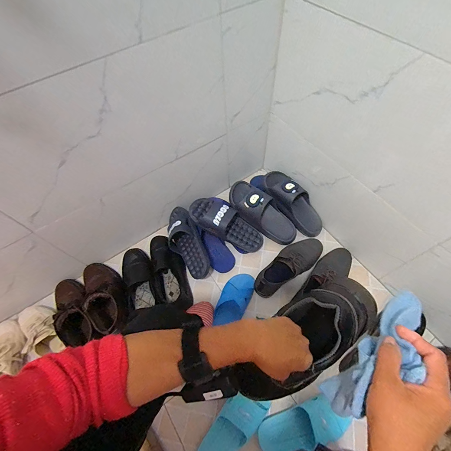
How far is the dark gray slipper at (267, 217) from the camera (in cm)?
84.0
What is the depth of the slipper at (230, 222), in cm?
83.9
